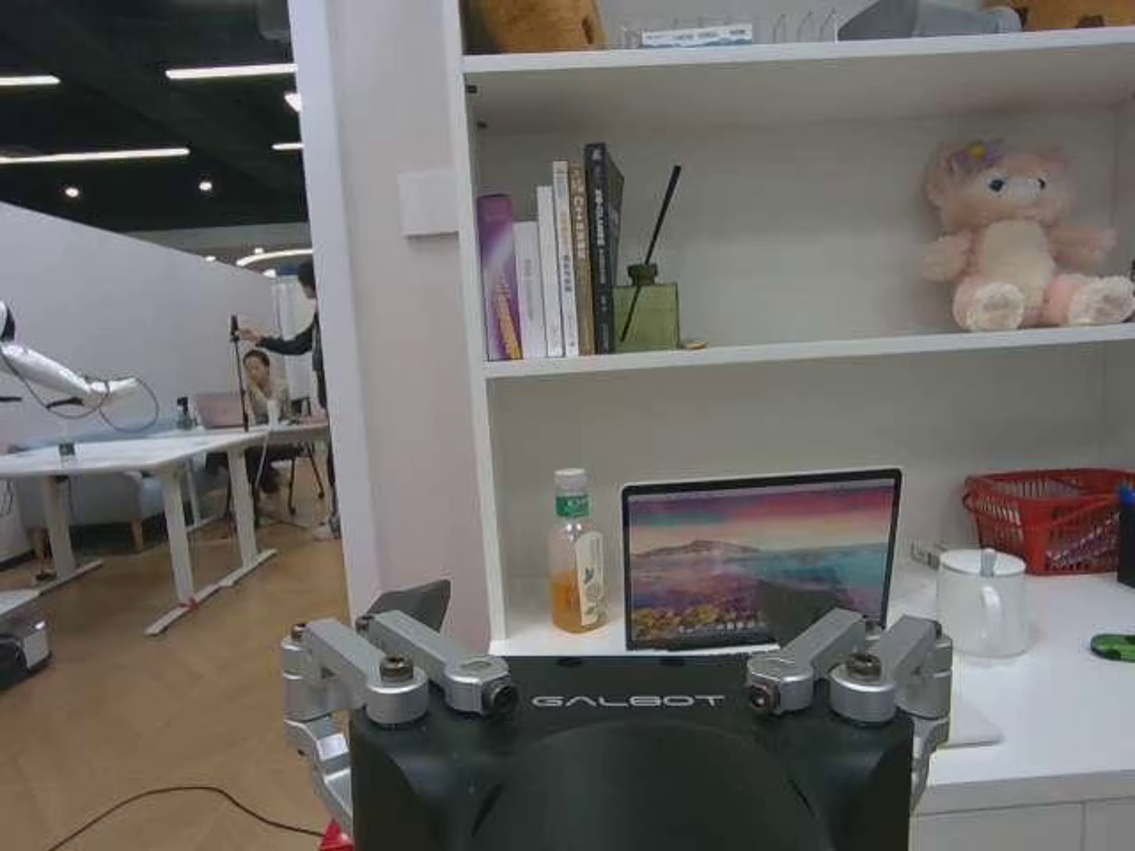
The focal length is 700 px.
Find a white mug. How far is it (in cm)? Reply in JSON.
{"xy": [979, 601], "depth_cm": 73.5}
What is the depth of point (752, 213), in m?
1.044
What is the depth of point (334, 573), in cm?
355.7
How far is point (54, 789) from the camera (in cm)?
188.0
